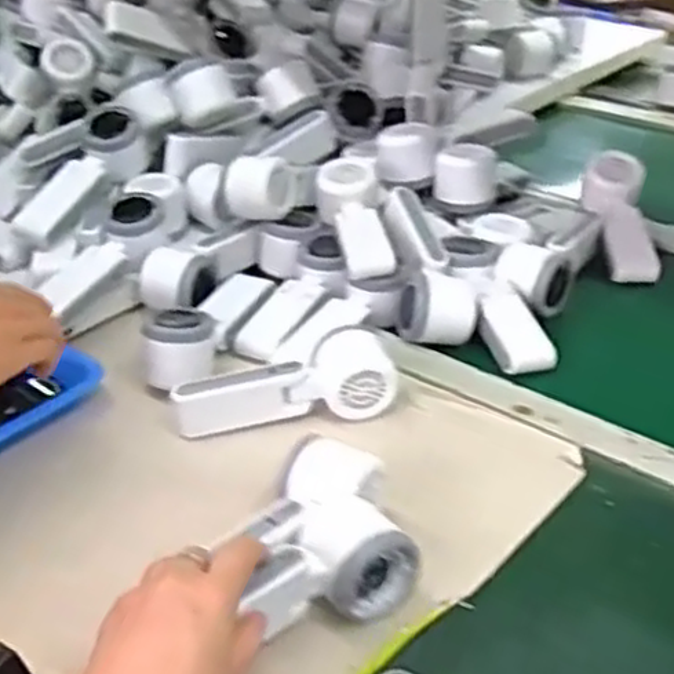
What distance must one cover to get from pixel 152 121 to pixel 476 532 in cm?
55.3

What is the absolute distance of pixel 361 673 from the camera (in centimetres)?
50.4

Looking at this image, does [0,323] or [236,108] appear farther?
[236,108]

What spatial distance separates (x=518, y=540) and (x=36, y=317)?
0.37 metres

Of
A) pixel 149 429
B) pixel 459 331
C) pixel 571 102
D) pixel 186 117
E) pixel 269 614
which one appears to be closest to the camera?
pixel 269 614

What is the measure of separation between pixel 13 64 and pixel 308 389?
0.69 m

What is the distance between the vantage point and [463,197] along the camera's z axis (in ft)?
3.10

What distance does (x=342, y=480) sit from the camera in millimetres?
573

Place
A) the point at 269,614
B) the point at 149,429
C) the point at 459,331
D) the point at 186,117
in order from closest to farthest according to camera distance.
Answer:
the point at 269,614 < the point at 149,429 < the point at 459,331 < the point at 186,117

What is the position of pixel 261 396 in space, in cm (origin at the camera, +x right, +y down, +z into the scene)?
(-5.8, 4.5, 69.2)

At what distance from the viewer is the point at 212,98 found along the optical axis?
37.54 inches

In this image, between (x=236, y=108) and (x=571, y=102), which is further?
(x=571, y=102)

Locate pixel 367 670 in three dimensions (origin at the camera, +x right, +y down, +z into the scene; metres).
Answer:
(0.017, 0.187, 0.506)

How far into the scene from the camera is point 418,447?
2.213ft

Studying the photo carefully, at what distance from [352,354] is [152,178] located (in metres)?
0.36

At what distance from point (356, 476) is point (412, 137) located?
46.2 centimetres

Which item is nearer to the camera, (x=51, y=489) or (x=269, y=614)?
(x=269, y=614)

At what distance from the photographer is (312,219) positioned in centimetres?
92.8

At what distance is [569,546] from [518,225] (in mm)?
401

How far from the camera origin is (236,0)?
1136 mm

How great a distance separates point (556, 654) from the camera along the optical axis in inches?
20.41

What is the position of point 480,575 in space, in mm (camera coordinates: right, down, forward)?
(90, 150, 573)

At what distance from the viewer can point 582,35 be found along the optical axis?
150.9 cm
